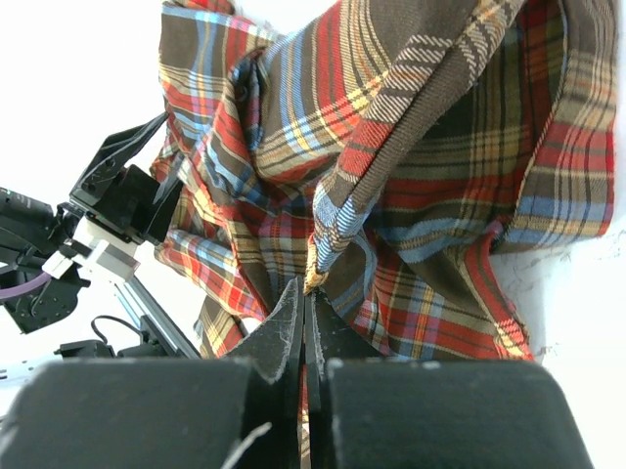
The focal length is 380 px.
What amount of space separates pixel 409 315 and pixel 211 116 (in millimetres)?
253

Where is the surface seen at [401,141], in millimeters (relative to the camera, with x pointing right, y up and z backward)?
(28, 29, -119)

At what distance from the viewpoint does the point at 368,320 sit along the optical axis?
27.0cm

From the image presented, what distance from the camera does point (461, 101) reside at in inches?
8.16

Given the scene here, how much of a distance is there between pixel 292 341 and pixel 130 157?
37.8cm

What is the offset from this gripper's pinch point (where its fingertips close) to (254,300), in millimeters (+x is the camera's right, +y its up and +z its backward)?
(-43, -31, -157)

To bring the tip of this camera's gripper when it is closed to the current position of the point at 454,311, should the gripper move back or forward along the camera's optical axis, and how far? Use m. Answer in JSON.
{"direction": "forward", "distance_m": 0.077}

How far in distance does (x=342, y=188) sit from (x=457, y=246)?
0.316 ft

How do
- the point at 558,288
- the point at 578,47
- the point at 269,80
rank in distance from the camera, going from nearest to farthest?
the point at 578,47
the point at 558,288
the point at 269,80

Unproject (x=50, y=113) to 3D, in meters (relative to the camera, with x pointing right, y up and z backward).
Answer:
(-0.479, 0.224, -0.695)

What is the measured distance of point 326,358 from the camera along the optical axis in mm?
76

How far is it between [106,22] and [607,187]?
2.732 feet

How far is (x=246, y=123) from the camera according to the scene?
10.48 inches

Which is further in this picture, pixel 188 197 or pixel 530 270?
pixel 188 197

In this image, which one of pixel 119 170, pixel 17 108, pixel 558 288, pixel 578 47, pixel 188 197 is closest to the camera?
pixel 578 47

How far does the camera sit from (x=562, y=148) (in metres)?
0.155

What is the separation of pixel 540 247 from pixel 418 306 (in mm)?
92

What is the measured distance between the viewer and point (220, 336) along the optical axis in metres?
0.437

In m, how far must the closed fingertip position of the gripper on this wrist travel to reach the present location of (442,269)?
0.091

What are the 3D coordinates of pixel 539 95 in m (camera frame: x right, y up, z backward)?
(0.109, 0.067, -0.181)

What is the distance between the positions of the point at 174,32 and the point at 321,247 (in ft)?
0.989

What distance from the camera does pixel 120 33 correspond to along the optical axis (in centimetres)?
65.6

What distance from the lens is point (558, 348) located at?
186 mm

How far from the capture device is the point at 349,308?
25.7cm

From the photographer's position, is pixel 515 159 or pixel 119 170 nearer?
pixel 515 159

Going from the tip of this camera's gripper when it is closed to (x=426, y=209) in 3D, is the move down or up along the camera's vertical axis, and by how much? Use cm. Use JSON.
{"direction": "up", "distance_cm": 3.5}

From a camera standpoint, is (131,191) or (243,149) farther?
(131,191)
